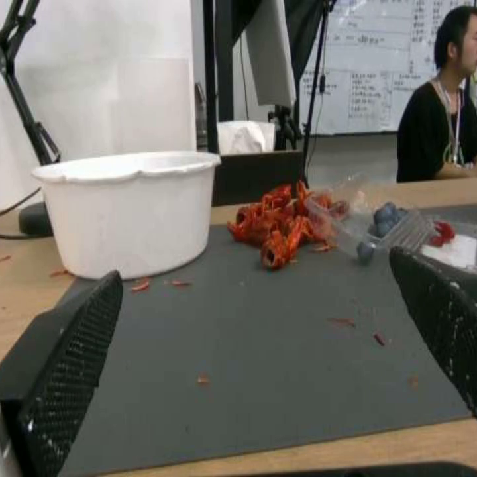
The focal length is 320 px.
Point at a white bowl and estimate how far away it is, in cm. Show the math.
Position in the image: (128, 212)
Opposite edges: (52, 225), (211, 206)
Size in the image = sqrt((211 - 52)^2 + (225 - 206)^2) = 160 px
Physical size: about 17.6 cm
Distance = focal length * physical size / size in the image = 320 * 17.6 / 160 = 35.2 cm
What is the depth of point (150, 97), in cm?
67.3
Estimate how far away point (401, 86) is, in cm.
261.9
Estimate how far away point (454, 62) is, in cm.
160.2
